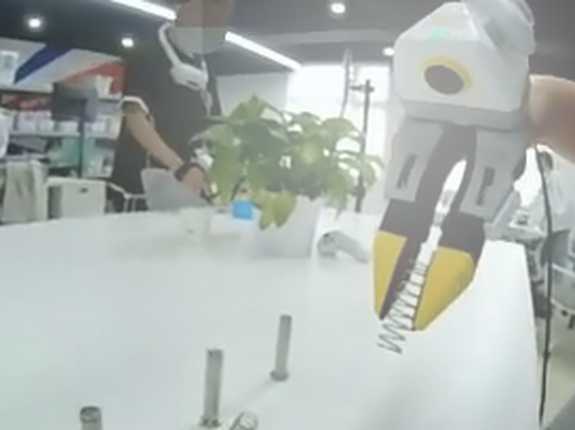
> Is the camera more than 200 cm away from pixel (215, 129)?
No.
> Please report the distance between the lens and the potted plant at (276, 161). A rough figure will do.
Approximately 86 cm.
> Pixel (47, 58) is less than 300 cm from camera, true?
No.
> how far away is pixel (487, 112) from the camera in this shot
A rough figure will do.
Approximately 23 cm.
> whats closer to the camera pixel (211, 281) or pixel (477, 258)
Pixel (477, 258).
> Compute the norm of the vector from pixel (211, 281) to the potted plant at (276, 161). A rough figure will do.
Approximately 29 cm.
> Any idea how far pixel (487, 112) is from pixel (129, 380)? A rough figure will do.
Approximately 33 cm.
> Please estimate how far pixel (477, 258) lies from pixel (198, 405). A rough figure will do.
Approximately 23 cm.
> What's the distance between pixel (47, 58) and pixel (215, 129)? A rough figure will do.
Approximately 478 cm.
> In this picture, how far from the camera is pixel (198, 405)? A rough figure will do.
Approximately 31 cm.
